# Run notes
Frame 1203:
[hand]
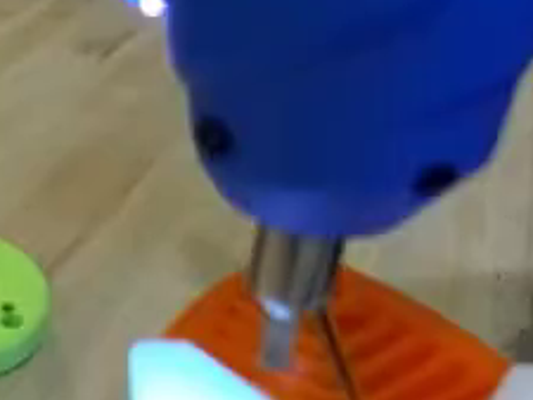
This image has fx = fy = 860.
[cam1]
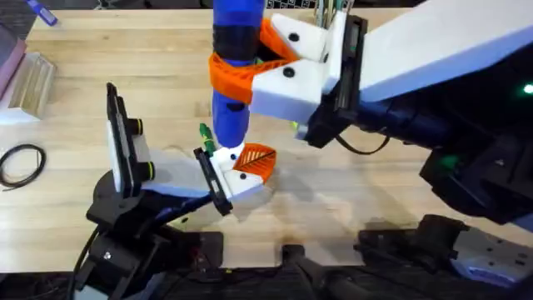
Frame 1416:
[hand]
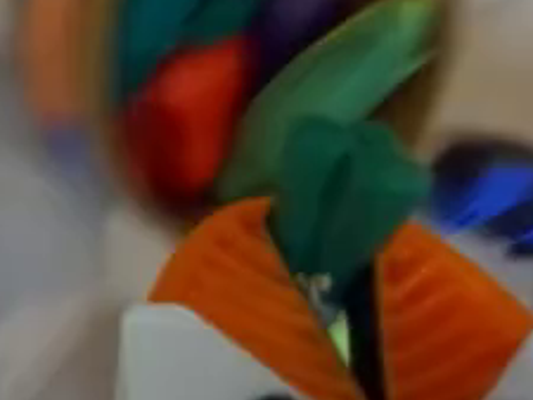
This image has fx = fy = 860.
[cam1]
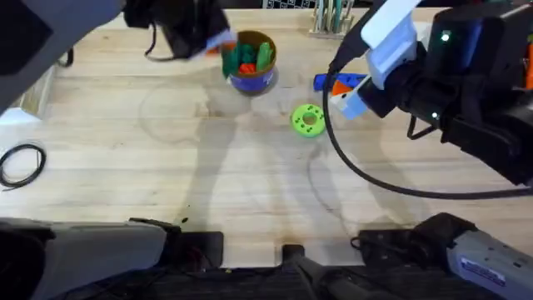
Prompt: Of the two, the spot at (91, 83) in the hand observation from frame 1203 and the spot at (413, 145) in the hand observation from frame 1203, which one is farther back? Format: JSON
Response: {"value": "spot at (91, 83) in the hand observation from frame 1203"}

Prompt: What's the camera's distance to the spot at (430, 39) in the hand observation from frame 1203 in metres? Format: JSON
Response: {"value_m": 0.08}

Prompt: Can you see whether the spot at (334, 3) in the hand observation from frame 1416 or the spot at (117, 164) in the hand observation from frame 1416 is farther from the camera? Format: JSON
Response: {"value": "spot at (334, 3) in the hand observation from frame 1416"}

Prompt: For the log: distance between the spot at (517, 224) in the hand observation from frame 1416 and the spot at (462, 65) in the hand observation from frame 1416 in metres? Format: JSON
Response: {"value_m": 0.09}

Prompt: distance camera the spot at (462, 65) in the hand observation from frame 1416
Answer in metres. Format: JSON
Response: {"value_m": 0.46}

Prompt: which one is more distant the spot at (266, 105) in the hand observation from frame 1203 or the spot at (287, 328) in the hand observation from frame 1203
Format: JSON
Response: {"value": "spot at (287, 328) in the hand observation from frame 1203"}

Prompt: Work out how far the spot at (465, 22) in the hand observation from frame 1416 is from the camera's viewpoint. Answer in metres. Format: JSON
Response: {"value_m": 0.46}

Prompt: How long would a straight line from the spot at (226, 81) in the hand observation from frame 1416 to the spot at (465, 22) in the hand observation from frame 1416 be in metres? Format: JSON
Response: {"value_m": 0.19}

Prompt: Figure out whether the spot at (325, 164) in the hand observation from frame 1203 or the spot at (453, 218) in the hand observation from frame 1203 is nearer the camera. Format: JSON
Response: {"value": "spot at (325, 164) in the hand observation from frame 1203"}

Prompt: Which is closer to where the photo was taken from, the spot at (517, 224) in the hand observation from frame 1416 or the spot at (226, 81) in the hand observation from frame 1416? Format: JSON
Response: {"value": "spot at (226, 81) in the hand observation from frame 1416"}

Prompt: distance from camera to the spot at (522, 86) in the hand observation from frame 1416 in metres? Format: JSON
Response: {"value_m": 0.49}

